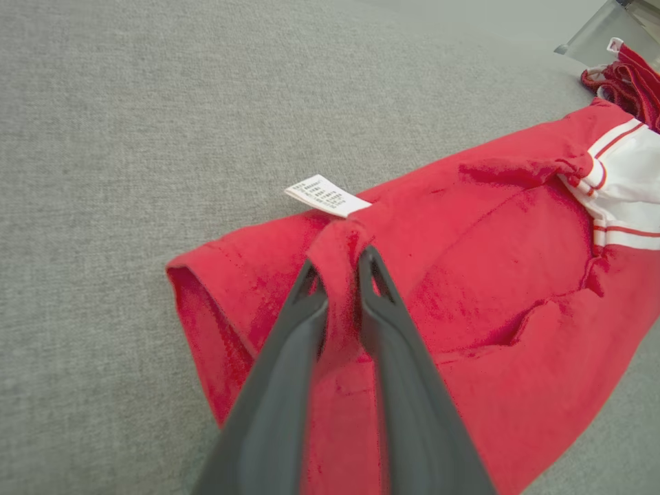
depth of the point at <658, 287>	9.5 in
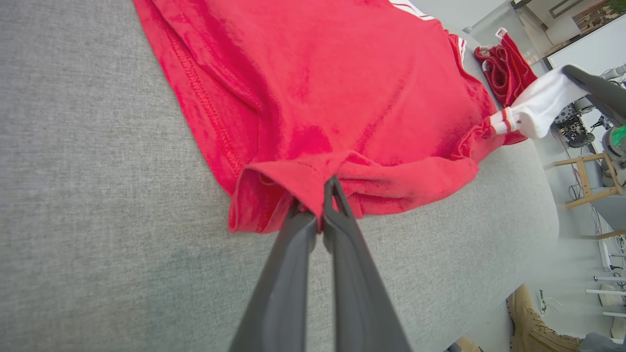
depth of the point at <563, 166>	72.1 in
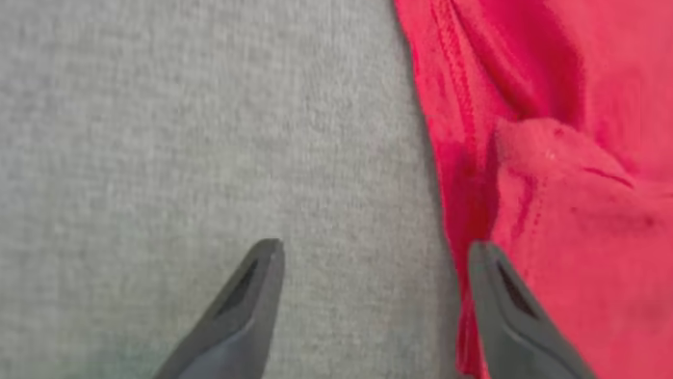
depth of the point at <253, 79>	5.0 in
